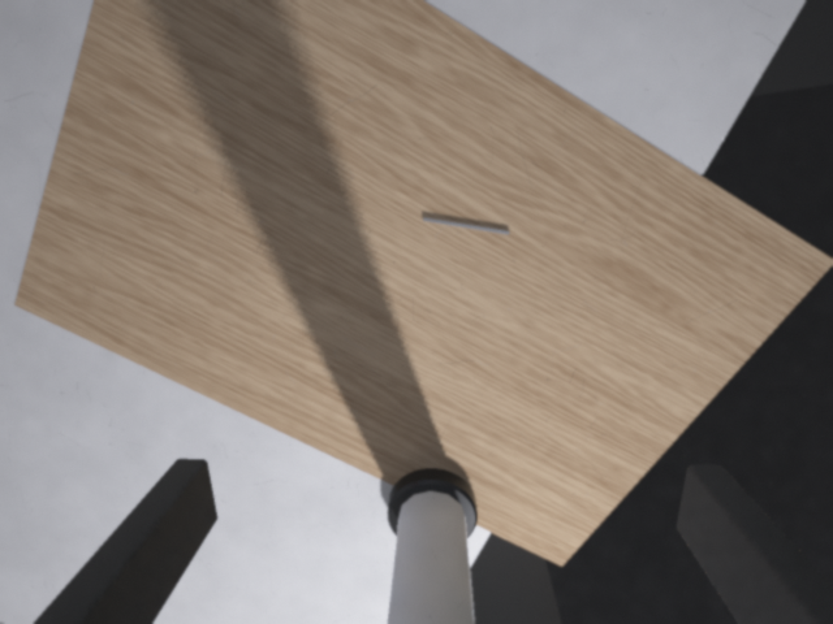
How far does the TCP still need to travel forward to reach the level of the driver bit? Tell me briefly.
That'd be 11.8 inches.
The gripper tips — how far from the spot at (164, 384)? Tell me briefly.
Around 16.7 inches to the spot at (164, 384).
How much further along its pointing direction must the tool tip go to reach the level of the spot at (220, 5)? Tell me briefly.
Estimated 11.7 inches.
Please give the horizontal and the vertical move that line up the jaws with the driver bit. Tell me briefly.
I'd say 0.8 inches to the right and 0.7 inches up.
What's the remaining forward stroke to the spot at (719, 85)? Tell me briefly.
That'd be 11.9 inches.
